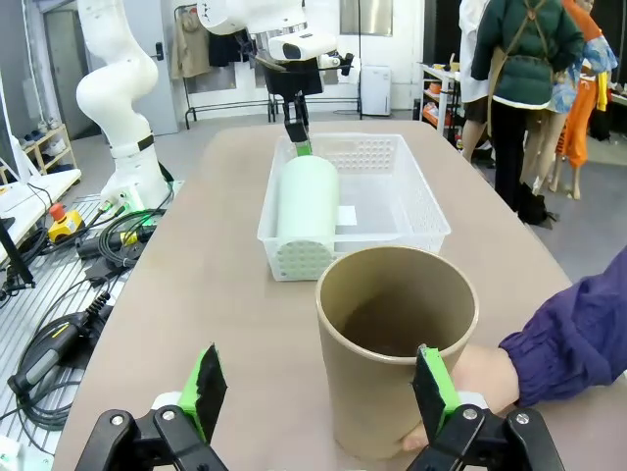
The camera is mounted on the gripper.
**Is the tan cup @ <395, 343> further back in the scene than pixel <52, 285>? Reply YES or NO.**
NO

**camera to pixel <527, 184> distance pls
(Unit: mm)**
~2038 mm

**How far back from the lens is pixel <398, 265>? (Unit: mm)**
~212 mm

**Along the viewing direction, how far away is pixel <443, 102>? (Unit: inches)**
~103.3 in

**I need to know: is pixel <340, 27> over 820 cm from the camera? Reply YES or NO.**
NO

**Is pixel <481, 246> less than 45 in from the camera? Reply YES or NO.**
YES

